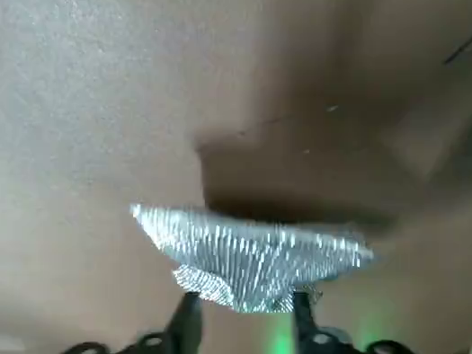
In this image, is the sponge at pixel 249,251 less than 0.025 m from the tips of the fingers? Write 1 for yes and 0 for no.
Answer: 0
